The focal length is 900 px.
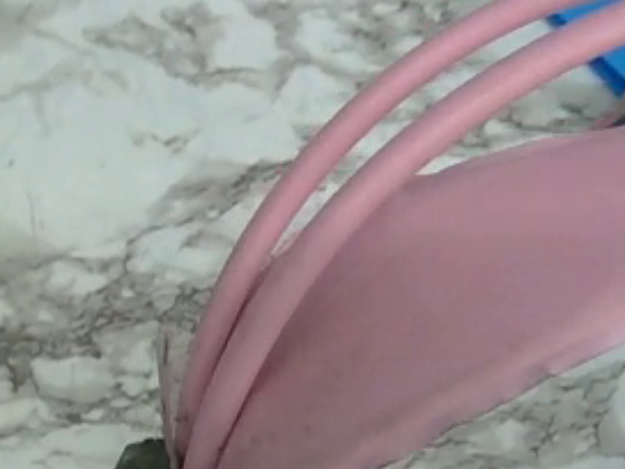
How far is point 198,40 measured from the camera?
0.48 m

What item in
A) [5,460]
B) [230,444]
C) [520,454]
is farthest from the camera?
[520,454]

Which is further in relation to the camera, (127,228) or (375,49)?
(375,49)

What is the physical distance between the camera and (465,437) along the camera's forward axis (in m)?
0.49

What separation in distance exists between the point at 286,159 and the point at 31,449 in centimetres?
19.8

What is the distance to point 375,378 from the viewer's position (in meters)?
0.11

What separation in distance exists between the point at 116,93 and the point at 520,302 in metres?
0.39

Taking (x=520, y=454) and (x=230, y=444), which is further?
(x=520, y=454)

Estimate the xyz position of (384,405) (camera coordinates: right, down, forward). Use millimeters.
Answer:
(8, 20, 103)

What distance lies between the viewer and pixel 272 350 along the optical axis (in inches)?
4.64

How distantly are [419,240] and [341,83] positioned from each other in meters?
0.39

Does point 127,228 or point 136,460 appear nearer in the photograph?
point 136,460

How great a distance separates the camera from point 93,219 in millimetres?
448

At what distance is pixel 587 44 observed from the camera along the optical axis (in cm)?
11.5

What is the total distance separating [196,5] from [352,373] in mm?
405

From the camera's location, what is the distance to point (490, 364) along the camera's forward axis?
10.1 centimetres

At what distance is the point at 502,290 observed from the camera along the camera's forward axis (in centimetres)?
10.9

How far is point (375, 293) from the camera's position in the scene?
0.12m

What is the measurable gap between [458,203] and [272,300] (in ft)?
0.10

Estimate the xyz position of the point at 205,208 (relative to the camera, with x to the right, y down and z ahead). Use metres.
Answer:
(-0.055, -0.013, 0.468)

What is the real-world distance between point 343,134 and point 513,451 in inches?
16.16

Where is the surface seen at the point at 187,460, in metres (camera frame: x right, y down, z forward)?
(-0.016, 0.029, 0.113)

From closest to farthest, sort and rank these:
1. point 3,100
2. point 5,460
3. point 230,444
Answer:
point 230,444 → point 5,460 → point 3,100
